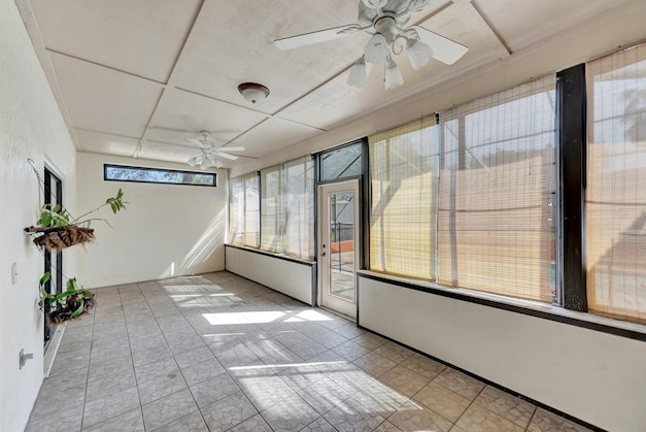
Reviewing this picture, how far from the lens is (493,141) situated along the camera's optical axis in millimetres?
2406

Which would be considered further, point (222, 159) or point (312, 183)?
point (222, 159)

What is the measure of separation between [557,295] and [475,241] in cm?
69

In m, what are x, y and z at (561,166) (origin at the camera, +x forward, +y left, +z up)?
(2.07, -1.81, 0.38)

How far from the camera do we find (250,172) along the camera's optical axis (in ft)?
20.6

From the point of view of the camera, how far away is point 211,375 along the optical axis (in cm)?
256

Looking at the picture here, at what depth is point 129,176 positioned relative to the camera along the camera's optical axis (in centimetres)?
591

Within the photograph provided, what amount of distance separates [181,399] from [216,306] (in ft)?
7.65

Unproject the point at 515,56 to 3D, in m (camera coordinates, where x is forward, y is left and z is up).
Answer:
(2.25, -1.60, 1.32)

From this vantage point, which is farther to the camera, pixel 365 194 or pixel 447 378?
pixel 365 194

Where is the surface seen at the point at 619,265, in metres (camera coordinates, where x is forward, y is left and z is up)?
(1.84, -2.00, -0.33)

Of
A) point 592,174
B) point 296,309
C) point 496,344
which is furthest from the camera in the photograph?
point 296,309

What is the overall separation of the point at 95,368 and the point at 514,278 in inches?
159

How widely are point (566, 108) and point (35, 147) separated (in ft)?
13.8

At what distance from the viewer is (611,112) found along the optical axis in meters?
1.85

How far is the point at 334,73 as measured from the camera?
253cm

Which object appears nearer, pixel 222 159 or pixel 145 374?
pixel 145 374

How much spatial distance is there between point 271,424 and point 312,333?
4.98 ft

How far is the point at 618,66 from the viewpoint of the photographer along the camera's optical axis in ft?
5.98

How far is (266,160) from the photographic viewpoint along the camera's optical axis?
18.9 feet

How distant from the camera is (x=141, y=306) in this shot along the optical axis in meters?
4.47

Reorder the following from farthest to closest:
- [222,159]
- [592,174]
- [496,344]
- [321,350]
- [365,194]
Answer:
[222,159] > [365,194] > [321,350] > [496,344] > [592,174]

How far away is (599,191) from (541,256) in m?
0.59
